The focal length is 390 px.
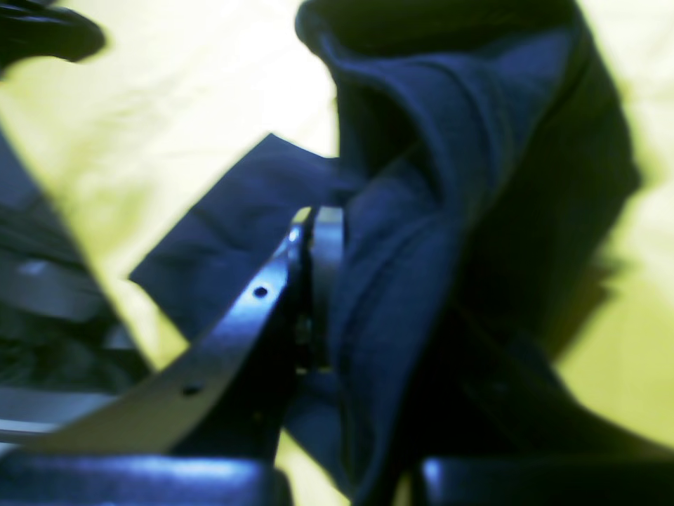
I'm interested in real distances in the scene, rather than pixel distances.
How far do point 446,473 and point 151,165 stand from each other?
45.9 centimetres

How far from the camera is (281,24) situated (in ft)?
1.546

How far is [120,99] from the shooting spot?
0.504m

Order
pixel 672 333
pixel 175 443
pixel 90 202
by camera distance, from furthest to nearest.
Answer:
1. pixel 90 202
2. pixel 672 333
3. pixel 175 443

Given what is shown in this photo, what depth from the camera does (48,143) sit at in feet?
1.680

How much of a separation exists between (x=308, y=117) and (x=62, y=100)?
0.409 meters

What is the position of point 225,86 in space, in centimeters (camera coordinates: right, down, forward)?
(-12.9, -19.2, 44.7)

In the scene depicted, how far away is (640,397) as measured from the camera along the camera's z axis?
0.668 feet

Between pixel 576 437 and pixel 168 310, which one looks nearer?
pixel 576 437

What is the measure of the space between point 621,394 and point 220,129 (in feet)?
1.344

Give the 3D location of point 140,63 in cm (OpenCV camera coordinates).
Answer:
(-27.1, -26.1, 53.2)

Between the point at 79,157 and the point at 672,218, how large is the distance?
58.6 cm

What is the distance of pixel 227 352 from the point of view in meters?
0.066

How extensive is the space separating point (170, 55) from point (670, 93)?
0.548m

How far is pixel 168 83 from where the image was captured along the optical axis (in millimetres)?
486

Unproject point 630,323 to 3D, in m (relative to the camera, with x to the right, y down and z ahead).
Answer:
(0.171, 0.041, 0.220)

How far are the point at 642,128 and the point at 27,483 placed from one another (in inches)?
14.25

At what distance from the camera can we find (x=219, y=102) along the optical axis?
0.437 metres

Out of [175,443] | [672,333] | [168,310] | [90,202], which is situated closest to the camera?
[175,443]

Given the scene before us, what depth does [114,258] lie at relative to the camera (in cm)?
38.1

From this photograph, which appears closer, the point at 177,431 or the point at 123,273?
the point at 177,431

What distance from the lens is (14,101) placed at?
593 millimetres

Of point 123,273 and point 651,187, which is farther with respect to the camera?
point 123,273
